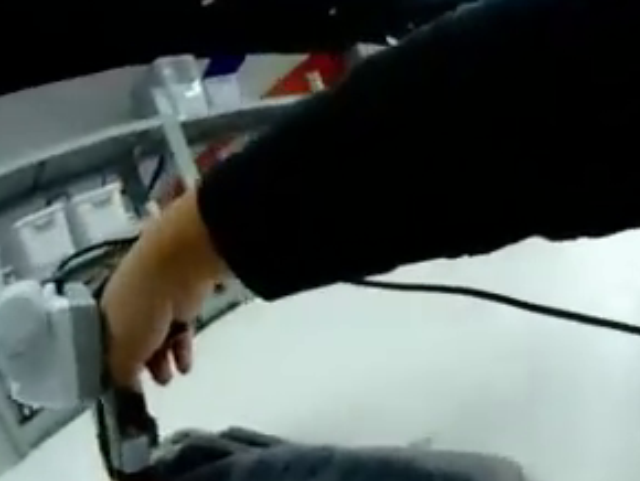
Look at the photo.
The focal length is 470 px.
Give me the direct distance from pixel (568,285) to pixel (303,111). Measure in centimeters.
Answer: 31.0 cm.
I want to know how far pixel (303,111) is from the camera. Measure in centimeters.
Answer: 20.0 cm.
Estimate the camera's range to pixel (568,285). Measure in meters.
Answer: 0.382 m.
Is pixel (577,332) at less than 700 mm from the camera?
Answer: Yes.
